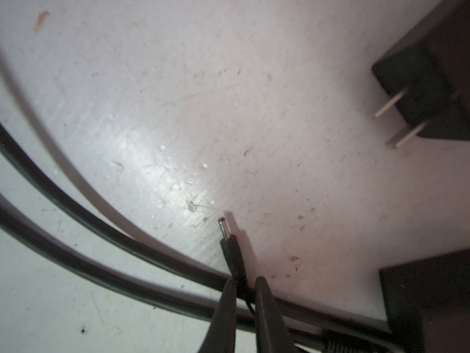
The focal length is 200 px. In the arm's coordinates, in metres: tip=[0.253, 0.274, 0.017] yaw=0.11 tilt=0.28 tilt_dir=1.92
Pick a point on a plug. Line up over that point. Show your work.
Plug: pixel (231, 244)
Where the gripper would land: (241, 281)
Offset right in the picture ≈ -0.005 m
Offset up in the picture ≈ 0.020 m
Picture right, in the arm's axes = (cos(yaw), sin(yaw)) = (cos(0.11), sin(0.11)) = (0.994, 0.110)
Picture up, in the arm's axes = (-sin(yaw), cos(yaw)) = (-0.110, 0.994)
Move = offset right * picture right + offset up * picture up = -0.005 * (0.994, 0.110) + 0.020 * (-0.110, 0.994) = (-0.007, 0.019) m
Goal = tip + move = (0.253, 0.274) + (-0.007, 0.019) = (0.246, 0.293) m
Distance to move = sqrt((-0.007)^2 + 0.019^2) = 0.02025 m
Lined up before the move (within 0.02 m)? 0.02025 >= 0.02, so no
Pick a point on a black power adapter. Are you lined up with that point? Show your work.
Black power adapter: pixel (448, 76)
Where the gripper would land: (241, 281)
Offset right in the picture ≈ 0.059 m
Offset up in the picture ≈ 0.083 m
Picture right, in the arm's axes = (cos(yaw), sin(yaw)) = (cos(0.11), sin(0.11)) = (0.994, 0.110)
Picture up, in the arm's axes = (-sin(yaw), cos(yaw)) = (-0.110, 0.994)
Move = offset right * picture right + offset up * picture up = 0.059 * (0.994, 0.110) + 0.083 * (-0.110, 0.994) = (0.050, 0.089) m
Goal = tip + move = (0.253, 0.274) + (0.050, 0.089) = (0.303, 0.363) m
Distance to move = sqrt(0.050^2 + 0.089^2) = 0.102 m
Lined up (within 0.02 m)? 0.102 >= 0.02, so no
